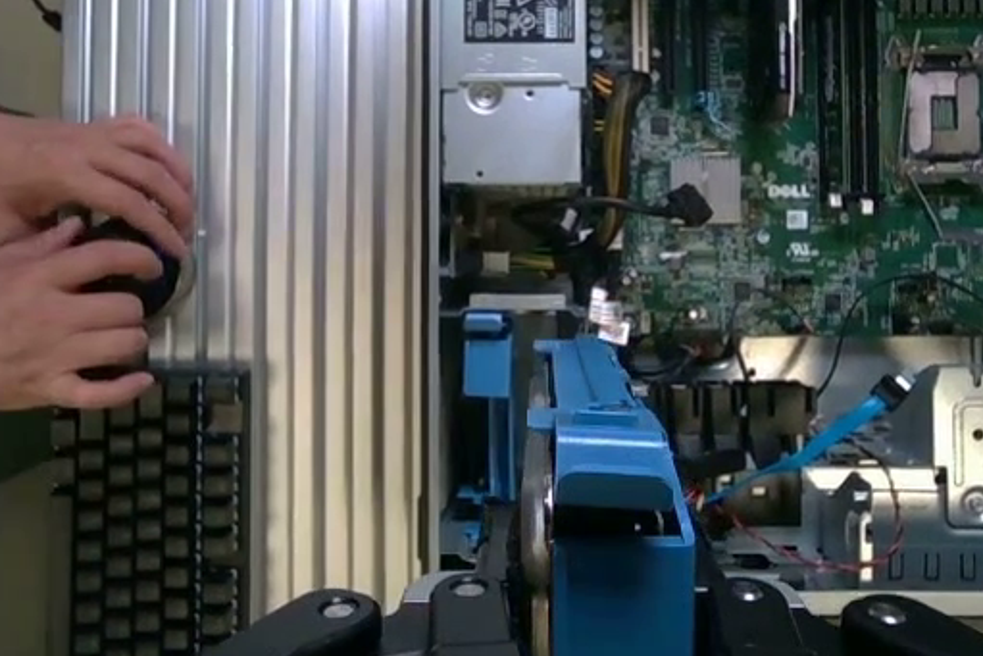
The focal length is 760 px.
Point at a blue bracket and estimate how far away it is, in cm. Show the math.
Location: (624, 587)
Opposite edges: (555, 521), (687, 508)
Size in the image = sqrt((687 - 555)**2 + (521 - 508)**2) = 133 px
Physical size ~ 1.8 cm
Distance = focal length * physical size / size in the image = 760 * 1.8 / 133 = 10.3 cm
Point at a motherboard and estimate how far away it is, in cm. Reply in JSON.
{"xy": [893, 193], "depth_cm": 48.8}
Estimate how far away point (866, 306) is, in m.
0.487
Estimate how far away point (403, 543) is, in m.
0.512
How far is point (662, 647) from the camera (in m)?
0.098
